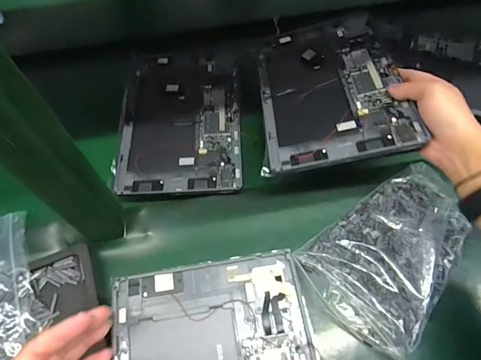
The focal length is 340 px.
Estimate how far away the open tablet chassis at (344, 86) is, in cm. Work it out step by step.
Edges: (261, 168), (430, 135)
Physical size ~ 22.0 cm
Apparent size = sqrt((430 - 261)**2 + (168 - 135)**2) = 172 px
Depth = focal length * physical size / apparent size = 340 * 22.0 / 172 = 43.5 cm
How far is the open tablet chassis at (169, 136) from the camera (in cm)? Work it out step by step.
Edges: (176, 56), (176, 197)
Physical size ~ 20.6 cm
Apparent size = 197 - 56 = 141 px
Depth = focal length * physical size / apparent size = 340 * 20.6 / 141 = 49.7 cm
